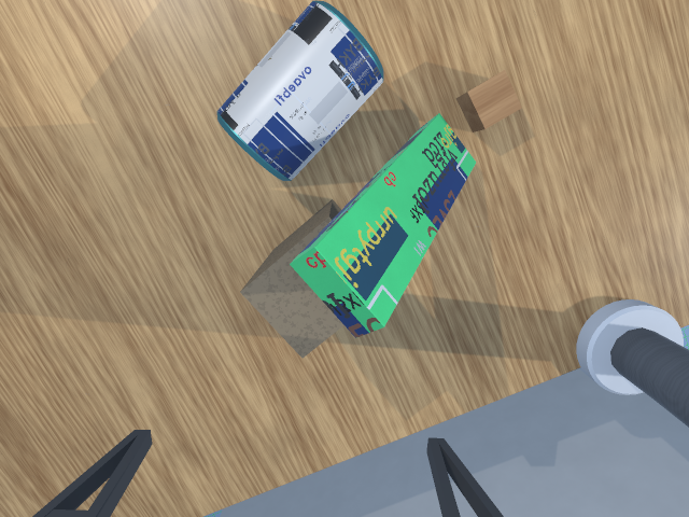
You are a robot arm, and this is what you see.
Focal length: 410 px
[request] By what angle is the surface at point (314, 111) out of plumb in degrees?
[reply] about 59 degrees
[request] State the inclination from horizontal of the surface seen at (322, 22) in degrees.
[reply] about 26 degrees
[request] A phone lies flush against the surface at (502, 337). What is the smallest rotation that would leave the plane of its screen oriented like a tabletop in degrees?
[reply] about 0 degrees
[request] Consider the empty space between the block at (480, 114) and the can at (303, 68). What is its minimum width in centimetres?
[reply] about 6.6 centimeters
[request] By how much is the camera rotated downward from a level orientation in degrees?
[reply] about 77 degrees
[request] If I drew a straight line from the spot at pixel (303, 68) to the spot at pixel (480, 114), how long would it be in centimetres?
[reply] about 14.3 centimeters
